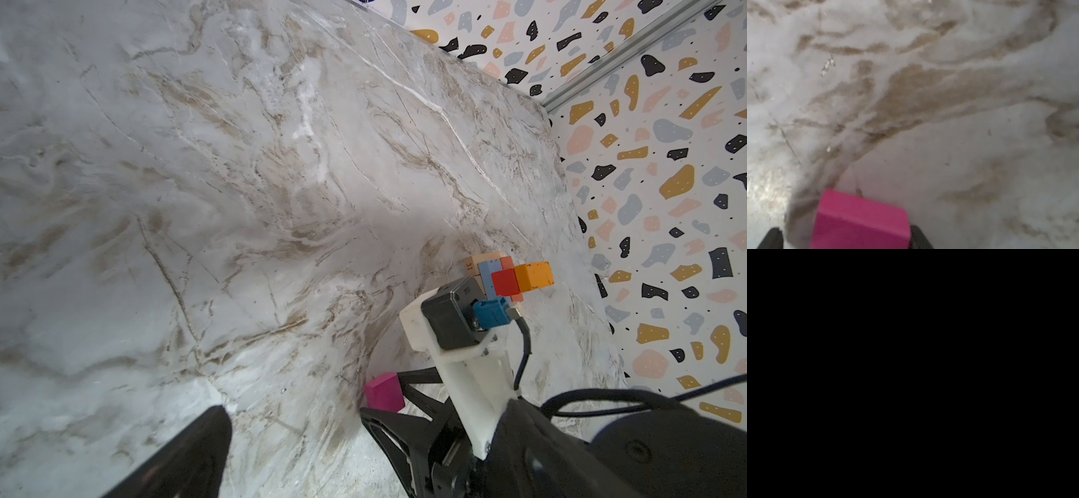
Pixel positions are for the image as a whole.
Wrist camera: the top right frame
(1) distance from camera to the point at (753, 237)?
Solution: ~9.8 centimetres.
(2) distance from camera to the point at (837, 183)?
Solution: ~9.8 centimetres.
(3) distance from camera to the point at (849, 223)?
Solution: ~8.8 centimetres.
(4) distance from camera to the point at (781, 147)?
Solution: ~9.3 centimetres.
(5) distance from camera to the point at (916, 79)?
Solution: ~9.5 centimetres.
